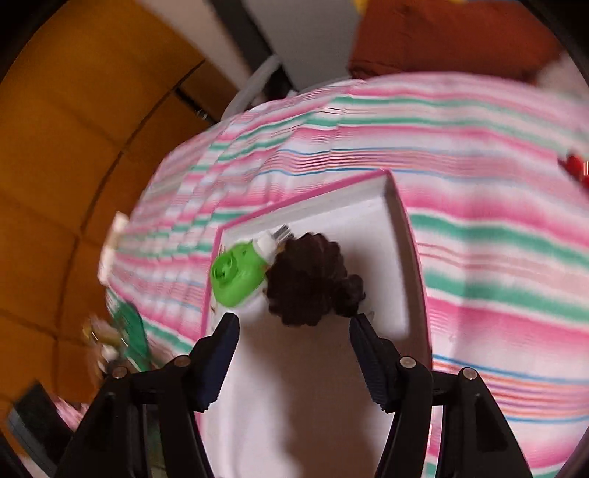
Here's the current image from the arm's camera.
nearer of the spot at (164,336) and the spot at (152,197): the spot at (164,336)
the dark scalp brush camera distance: 13.5 cm
